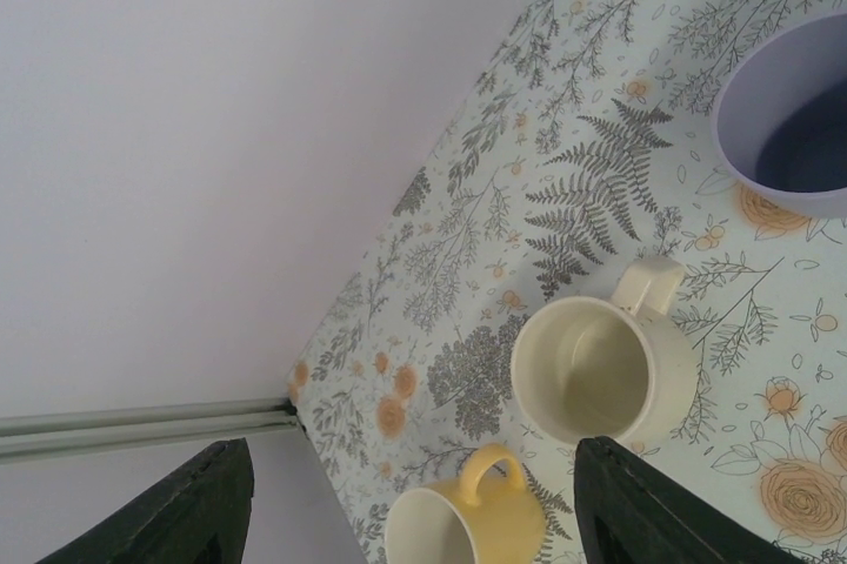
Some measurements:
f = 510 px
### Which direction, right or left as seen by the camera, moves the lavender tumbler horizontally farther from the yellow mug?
right

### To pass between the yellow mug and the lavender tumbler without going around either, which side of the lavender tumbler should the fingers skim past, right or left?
left

